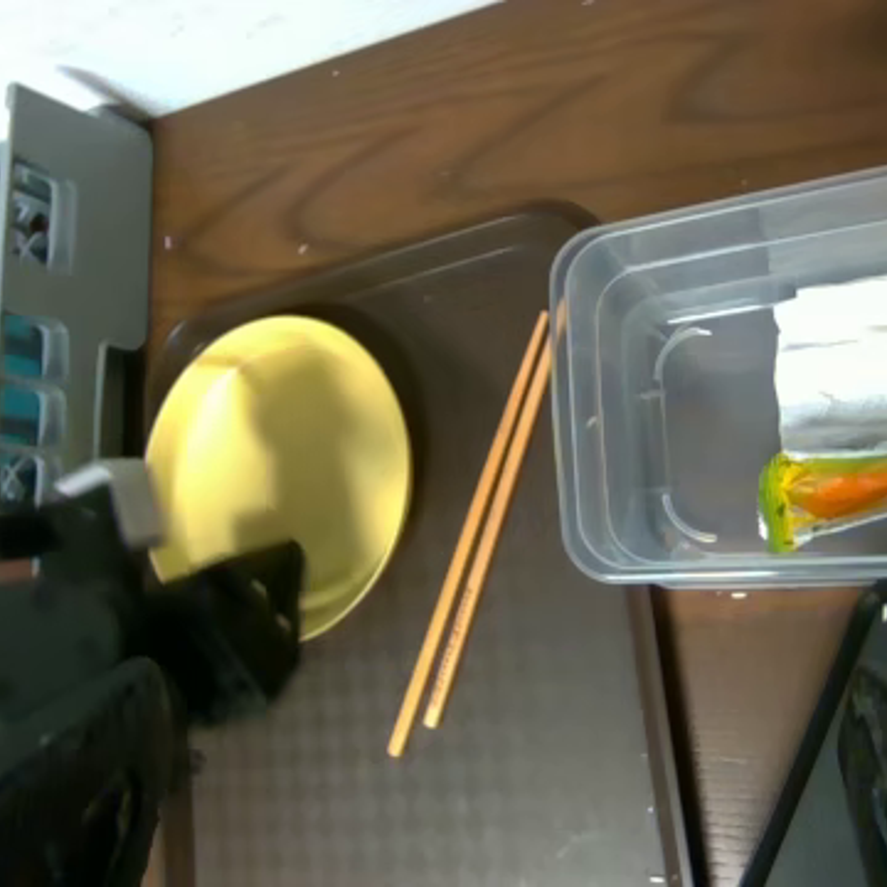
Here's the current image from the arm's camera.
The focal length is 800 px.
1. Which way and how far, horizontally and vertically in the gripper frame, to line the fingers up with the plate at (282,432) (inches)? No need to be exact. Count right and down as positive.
(-5, 5)
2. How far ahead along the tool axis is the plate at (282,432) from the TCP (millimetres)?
356
